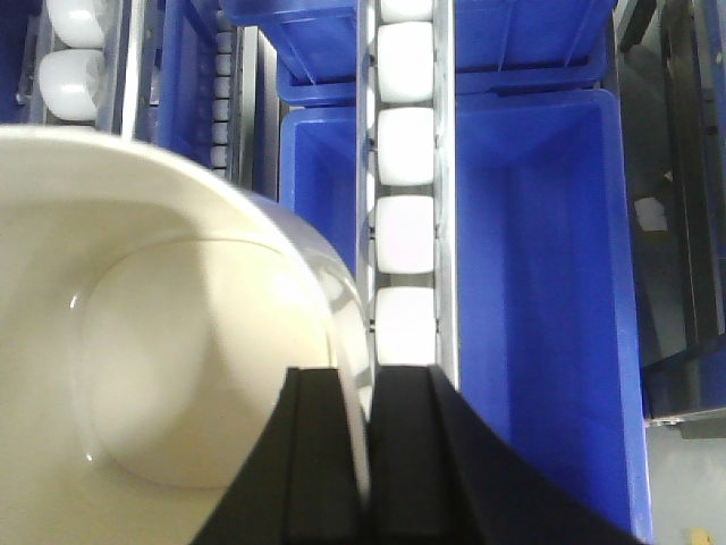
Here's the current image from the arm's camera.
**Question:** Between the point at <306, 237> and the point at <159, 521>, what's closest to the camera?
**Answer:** the point at <306, 237>

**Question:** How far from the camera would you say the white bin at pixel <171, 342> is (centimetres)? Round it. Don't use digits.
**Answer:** eighteen centimetres

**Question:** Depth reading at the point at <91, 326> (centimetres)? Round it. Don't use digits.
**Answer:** eighteen centimetres

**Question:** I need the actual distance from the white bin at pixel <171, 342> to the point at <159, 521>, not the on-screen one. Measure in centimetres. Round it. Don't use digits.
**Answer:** five centimetres

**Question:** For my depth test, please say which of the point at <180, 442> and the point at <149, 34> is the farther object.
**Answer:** the point at <149, 34>

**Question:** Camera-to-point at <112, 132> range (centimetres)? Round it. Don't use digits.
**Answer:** twenty-six centimetres

